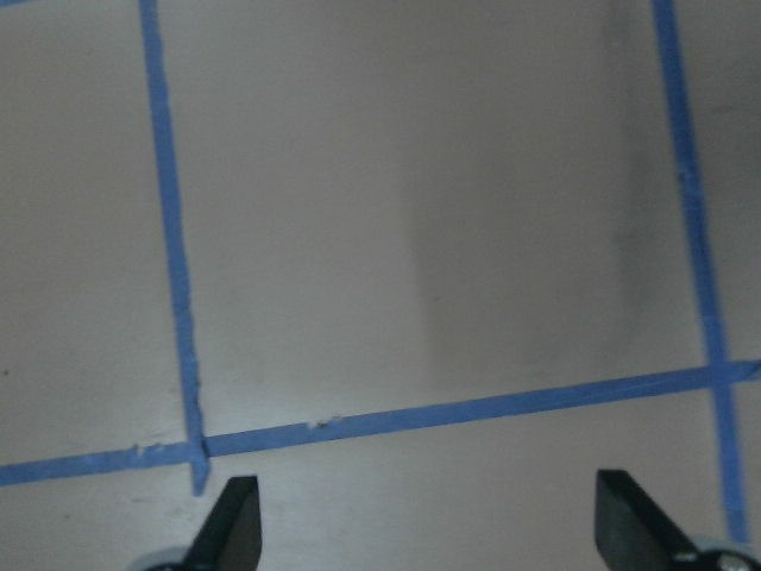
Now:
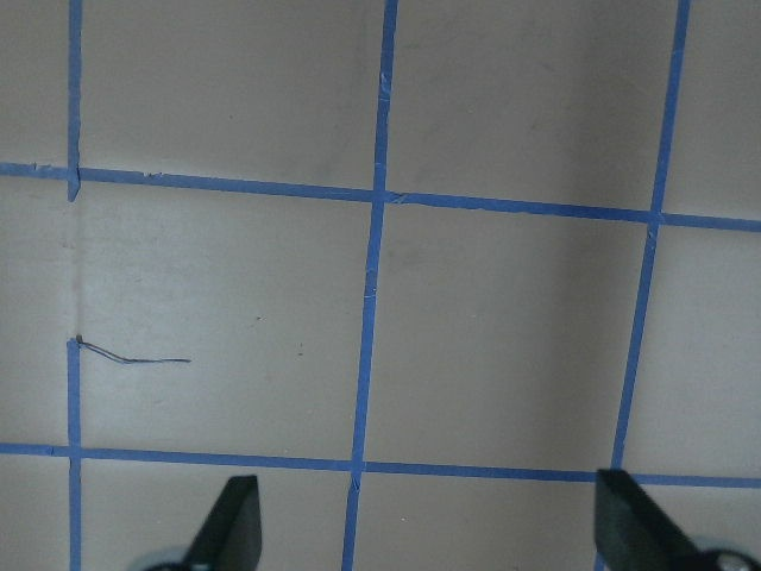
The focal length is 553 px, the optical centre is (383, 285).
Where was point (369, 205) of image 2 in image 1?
[703, 393]
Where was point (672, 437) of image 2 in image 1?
out of view
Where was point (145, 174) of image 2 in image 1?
[312, 424]
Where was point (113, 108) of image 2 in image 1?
[246, 330]
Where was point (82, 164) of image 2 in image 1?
[209, 431]
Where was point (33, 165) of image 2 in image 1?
[134, 449]
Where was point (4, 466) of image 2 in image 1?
out of view
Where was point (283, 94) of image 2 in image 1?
[514, 243]
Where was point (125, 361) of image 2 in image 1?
out of view
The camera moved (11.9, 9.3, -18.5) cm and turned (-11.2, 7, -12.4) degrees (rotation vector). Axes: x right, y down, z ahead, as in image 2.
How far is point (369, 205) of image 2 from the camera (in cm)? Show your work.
In image 1: (703, 393)
Lens distortion: small
Without the rotation = (703, 393) rotated by (11.2, -7, 12.4) degrees = (595, 335)
Disparity in x = 595 - 369 = 226 px
Pixels from centre = 595 - 383 = 212 px
Depth = (focal length * move right - pixels from centre * move ahead) / disparity = (553 * 11.9 - 212 * (-18.5)) / 226 = (6580.7 - (-3922)) / 226 = 10502.7 / 226 = 46.5 cm
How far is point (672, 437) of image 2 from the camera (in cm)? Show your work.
In image 1: out of view, so can't triangulate
Depth ~ 51.3 cm
